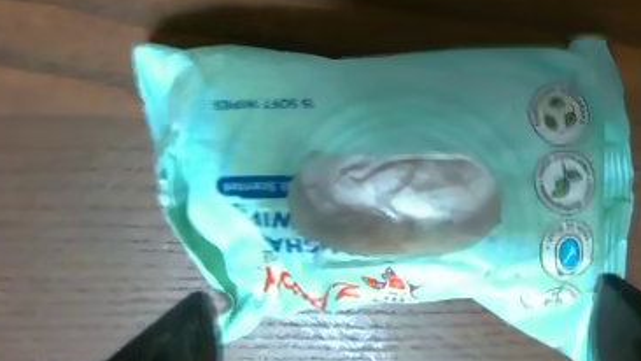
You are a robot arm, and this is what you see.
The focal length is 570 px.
distance from camera to the spot at column 305, row 114: 12.5 centimeters.
pale teal wipes pack pixel: column 384, row 191
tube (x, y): Tube not found.
